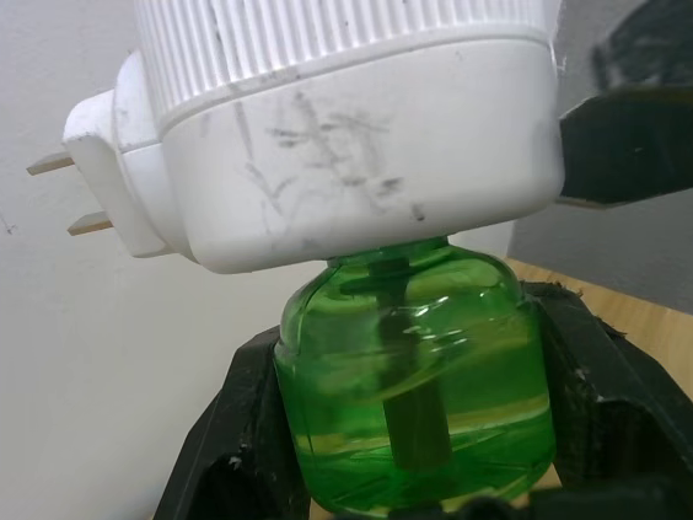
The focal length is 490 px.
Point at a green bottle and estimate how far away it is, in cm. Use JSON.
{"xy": [415, 375], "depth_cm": 6.9}
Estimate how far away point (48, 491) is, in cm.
19.7
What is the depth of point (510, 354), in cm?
7.1
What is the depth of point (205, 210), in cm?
6.0
